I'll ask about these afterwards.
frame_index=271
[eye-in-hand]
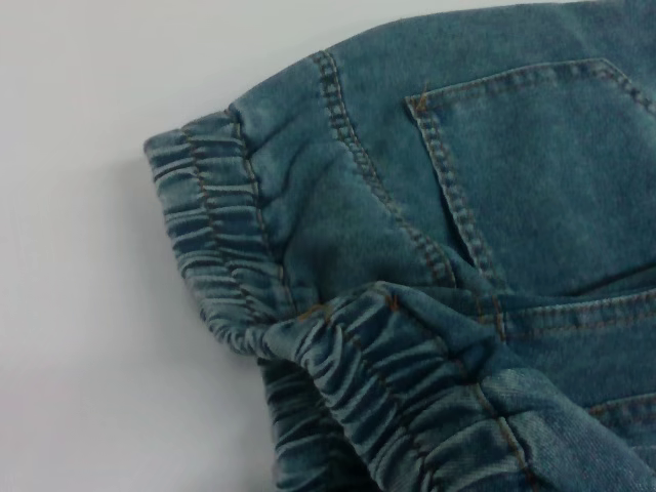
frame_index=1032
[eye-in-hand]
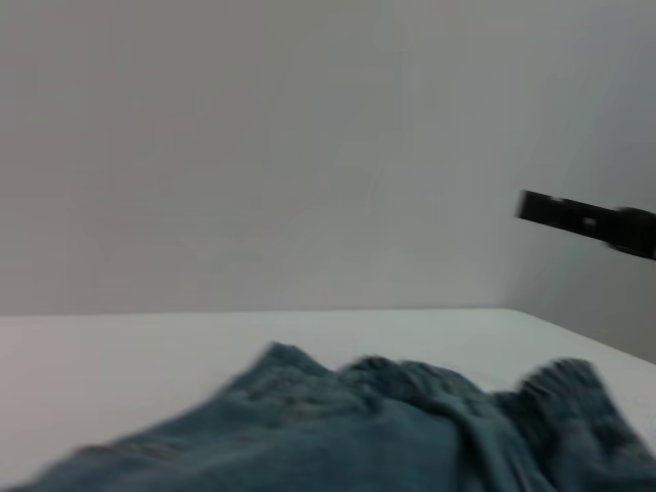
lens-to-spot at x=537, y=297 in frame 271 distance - 264 mm
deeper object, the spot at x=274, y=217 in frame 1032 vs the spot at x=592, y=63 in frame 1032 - The spot at x=592, y=63 in frame 1032
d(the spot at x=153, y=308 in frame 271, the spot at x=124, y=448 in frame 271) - 57 mm
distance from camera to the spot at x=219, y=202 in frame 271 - 274 mm
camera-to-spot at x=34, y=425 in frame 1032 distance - 331 mm
